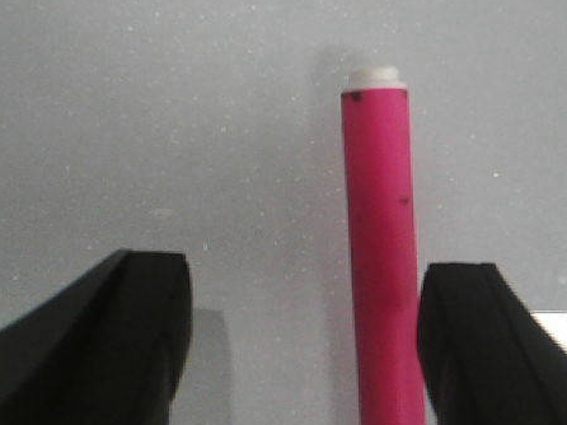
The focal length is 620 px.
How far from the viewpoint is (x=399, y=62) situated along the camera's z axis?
152 millimetres

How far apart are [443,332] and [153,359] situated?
0.141 ft

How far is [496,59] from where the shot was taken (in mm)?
152

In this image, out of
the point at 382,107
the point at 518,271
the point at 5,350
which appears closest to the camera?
the point at 5,350

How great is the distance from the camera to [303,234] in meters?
0.16

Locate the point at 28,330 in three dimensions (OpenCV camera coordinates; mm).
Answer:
(-33, 15, 85)

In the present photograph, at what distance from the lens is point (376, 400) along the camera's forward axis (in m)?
0.15

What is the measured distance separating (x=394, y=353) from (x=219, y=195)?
0.06m

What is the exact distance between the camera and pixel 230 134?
6.02 inches

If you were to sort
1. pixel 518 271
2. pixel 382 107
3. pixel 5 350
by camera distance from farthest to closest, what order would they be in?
pixel 518 271 > pixel 382 107 > pixel 5 350

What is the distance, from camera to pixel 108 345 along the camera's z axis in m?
0.09

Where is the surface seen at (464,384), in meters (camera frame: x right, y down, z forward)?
(0.024, 0.023, 0.084)

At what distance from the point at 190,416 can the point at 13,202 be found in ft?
0.22

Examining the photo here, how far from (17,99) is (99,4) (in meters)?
0.03

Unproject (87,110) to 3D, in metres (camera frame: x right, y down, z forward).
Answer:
(-0.047, -0.025, 0.152)

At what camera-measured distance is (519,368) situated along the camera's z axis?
8.4 cm

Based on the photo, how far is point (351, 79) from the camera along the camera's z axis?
5.58 inches

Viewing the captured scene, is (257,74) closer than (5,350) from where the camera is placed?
No

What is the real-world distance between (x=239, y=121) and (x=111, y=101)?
0.03 m

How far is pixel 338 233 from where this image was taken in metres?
0.16

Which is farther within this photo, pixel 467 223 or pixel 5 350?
pixel 467 223

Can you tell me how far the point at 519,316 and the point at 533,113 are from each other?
76 millimetres
